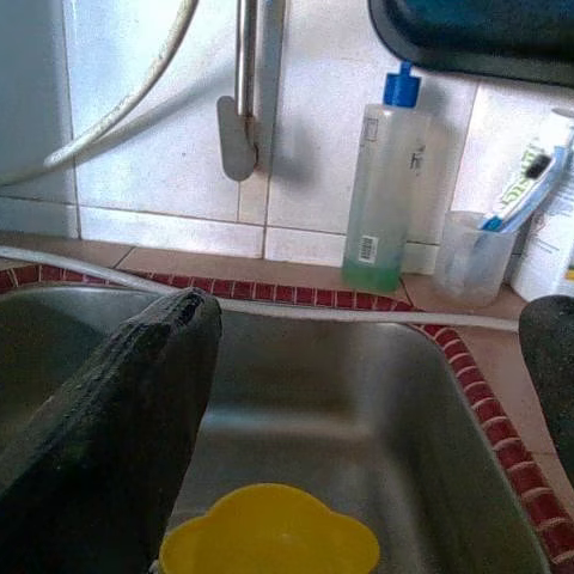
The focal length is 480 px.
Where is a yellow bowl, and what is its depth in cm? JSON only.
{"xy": [264, 529], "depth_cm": 34.2}
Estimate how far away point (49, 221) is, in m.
0.495
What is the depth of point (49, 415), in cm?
5.9
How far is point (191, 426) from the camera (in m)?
0.083
